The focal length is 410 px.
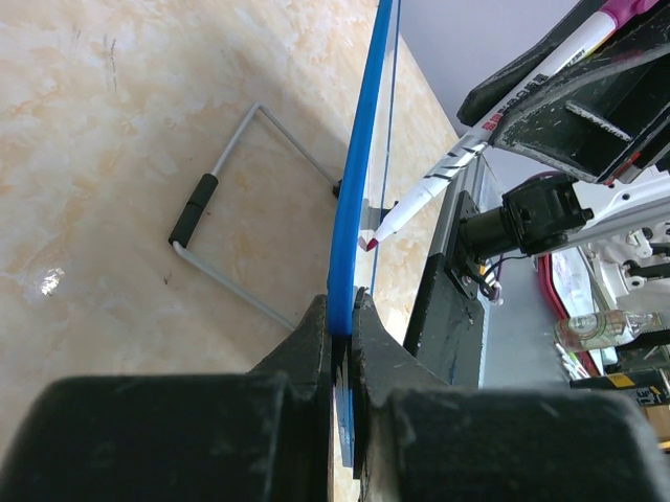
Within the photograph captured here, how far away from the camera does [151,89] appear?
0.250 meters

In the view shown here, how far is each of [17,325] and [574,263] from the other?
3.873 ft

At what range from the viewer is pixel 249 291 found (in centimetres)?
26.2

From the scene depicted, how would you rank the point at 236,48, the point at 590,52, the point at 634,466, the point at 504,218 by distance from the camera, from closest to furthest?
the point at 634,466, the point at 590,52, the point at 236,48, the point at 504,218

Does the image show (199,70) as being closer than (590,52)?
No

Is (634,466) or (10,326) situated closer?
(634,466)

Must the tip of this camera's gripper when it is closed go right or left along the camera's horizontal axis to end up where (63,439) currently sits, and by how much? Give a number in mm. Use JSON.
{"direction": "left", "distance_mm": 23}

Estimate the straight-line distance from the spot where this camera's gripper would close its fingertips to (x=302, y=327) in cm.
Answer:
4.2

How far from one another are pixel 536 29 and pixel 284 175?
569 mm

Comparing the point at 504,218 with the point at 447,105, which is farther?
the point at 447,105

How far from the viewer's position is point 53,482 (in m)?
0.030

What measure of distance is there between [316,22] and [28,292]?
0.403 m

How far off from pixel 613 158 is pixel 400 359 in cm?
16.5

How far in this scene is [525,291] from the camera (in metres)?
0.747

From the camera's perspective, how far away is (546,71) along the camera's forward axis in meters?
0.157

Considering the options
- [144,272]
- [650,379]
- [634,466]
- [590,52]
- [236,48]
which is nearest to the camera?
[634,466]

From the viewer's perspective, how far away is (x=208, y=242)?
0.249 meters

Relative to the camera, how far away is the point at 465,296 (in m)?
0.513

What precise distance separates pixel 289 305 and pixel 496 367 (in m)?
0.361

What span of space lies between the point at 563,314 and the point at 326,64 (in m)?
0.705

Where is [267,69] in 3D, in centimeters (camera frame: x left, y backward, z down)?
(6.3, -35.1, -15.7)

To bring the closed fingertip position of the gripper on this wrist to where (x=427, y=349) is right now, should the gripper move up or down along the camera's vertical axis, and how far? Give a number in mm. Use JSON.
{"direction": "down", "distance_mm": 79}

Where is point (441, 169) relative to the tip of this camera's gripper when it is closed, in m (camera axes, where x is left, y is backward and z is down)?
(-0.040, -0.017, -0.052)

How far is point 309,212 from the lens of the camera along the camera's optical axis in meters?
0.335

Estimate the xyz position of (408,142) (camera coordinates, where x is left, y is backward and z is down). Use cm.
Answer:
(-9.2, -54.8, -14.6)

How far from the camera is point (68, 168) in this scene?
19.8cm

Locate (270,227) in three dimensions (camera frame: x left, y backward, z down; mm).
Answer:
(50, -295, -17)
